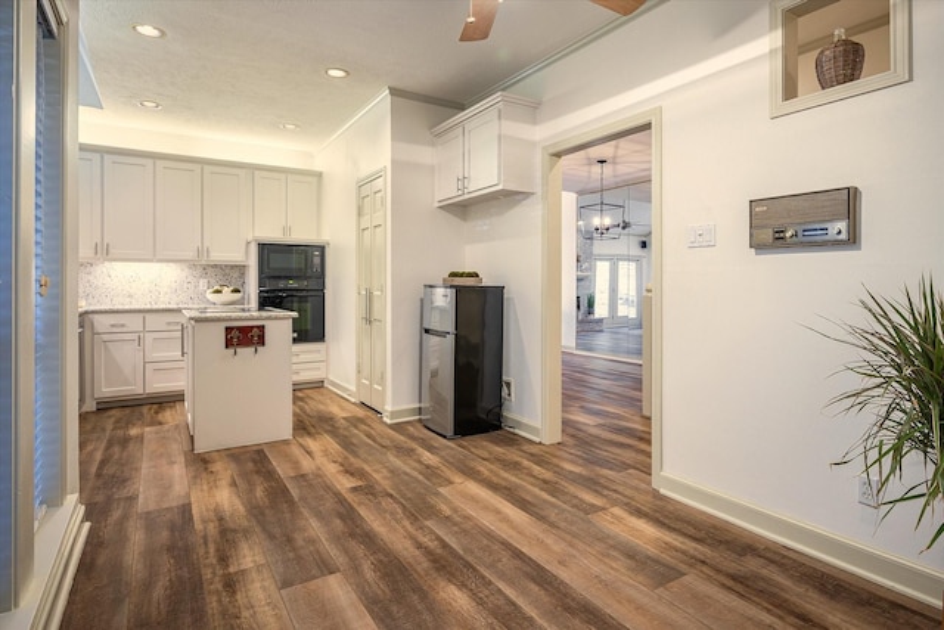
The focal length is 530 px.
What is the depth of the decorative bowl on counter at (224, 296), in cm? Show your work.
Opposite edges: (205, 295), (242, 295)
Real size ≈ 33.0 cm
Size in the image = 242 - 205 = 37 px
Distance = focal length * real size / size in the image = 530 * 33.0 / 37 = 472.7 cm
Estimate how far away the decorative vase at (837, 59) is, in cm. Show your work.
Opposite edges: (838, 28), (838, 86)
Real size ≈ 23.9 cm
Size in the image = 86 - 28 = 58 px
Distance = focal length * real size / size in the image = 530 * 23.9 / 58 = 218.4 cm
